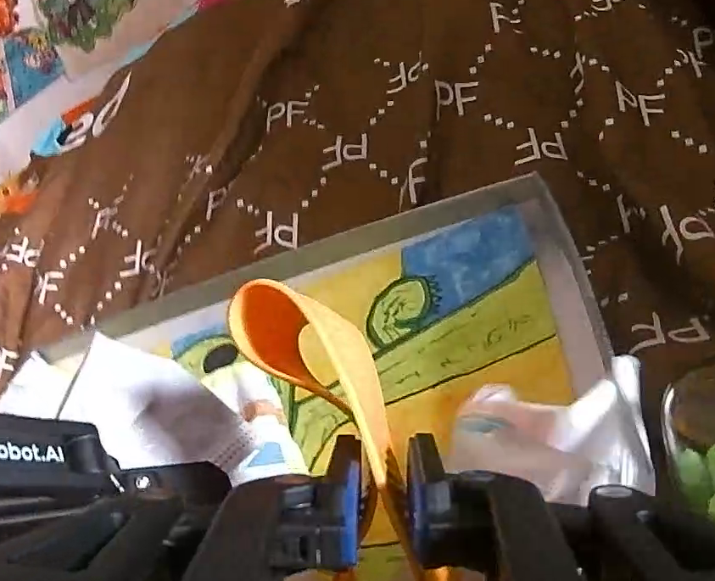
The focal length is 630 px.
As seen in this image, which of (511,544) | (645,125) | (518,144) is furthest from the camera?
(518,144)

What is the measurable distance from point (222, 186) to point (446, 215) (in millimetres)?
194

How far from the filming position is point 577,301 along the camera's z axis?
0.241m

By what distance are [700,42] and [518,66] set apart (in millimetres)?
122

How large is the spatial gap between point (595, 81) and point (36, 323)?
1.389ft

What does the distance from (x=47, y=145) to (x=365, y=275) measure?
0.754 m

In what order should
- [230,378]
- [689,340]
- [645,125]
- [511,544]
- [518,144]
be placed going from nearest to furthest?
[511,544], [689,340], [230,378], [645,125], [518,144]

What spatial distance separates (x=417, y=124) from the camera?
0.390 metres

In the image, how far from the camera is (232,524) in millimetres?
80

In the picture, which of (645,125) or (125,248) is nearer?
(645,125)

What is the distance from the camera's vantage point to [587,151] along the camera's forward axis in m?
0.320

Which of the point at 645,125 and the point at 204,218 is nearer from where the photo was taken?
the point at 645,125

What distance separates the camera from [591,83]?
32.8 centimetres

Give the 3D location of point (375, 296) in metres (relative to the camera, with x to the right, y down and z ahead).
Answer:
(0.009, 0.003, 0.327)

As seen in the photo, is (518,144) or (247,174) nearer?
(518,144)

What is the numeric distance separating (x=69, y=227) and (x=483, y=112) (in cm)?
34.8

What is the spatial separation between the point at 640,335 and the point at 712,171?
11.1 cm

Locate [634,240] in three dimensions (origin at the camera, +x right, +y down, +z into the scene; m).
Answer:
(0.123, -0.023, 0.261)

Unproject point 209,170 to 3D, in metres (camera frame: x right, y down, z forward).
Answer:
(-0.106, -0.086, 0.437)

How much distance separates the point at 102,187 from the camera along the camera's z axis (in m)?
0.504

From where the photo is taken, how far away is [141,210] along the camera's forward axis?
1.529 ft

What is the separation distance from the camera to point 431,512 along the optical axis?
94mm

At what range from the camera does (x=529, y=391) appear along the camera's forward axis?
237 millimetres
